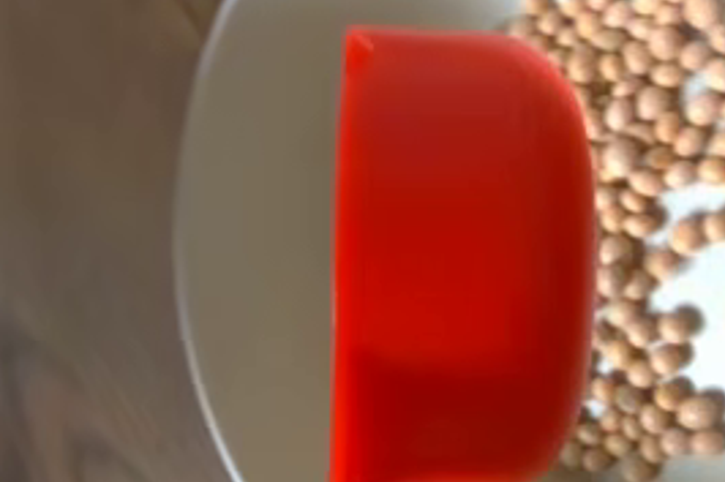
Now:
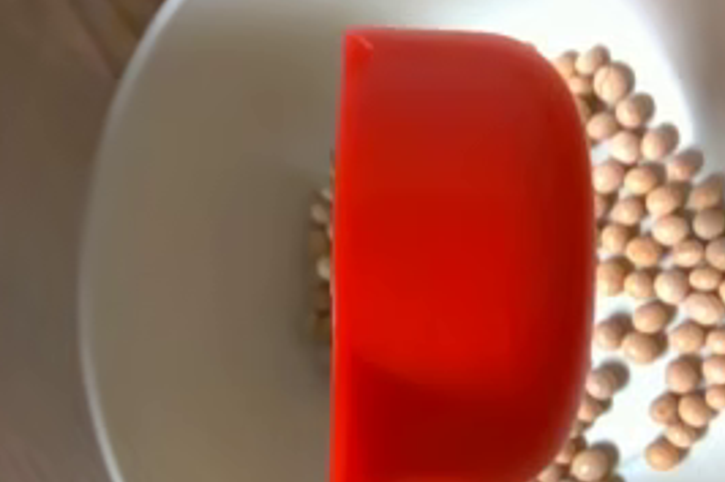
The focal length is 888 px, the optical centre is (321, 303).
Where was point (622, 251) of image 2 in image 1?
[722, 184]
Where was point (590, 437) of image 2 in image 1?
[695, 383]
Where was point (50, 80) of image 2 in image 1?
[155, 67]
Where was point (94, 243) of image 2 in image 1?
[186, 210]
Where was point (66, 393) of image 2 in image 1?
[183, 370]
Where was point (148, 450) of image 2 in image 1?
[246, 410]
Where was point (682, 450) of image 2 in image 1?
out of view
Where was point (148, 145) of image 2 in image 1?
[233, 111]
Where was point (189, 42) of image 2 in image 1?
[267, 4]
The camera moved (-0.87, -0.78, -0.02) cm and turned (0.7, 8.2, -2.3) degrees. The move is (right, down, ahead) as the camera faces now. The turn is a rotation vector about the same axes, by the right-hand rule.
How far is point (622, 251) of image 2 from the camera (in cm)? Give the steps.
Same point in image 1: (722, 184)
Lens distortion: small
Corrected for the turn = (722, 184) rotated by (-0.7, -8.2, 2.3) degrees = (581, 214)
Shift in x = 581 - 622 = -41 px
Pixels from centre = 581 - 321 = 260 px
Depth = (focal length * move right - pixels from centre * move ahead) / shift = (888 * (-0.87) - 260 * (-0.02)) / (-41) = (-772.56 - (-5.2)) / (-41) = -767.36 / (-41) = 18.7 cm
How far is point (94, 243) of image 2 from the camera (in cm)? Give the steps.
Same point in image 1: (186, 210)
Lens distortion: small
Corrected for the turn = (186, 210) rotated by (-0.7, -8.2, 2.3) degrees = (56, 210)
Shift in x = 56 - 94 = -38 px
Pixels from centre = 56 - 321 = -265 px
Depth = (focal length * move right - pixels from centre * move ahead) / shift = (888 * (-0.87) - (-265) * (-0.02)) / (-38) = (-772.56 - 5.3) / (-38) = -777.86 / (-38) = 20.5 cm
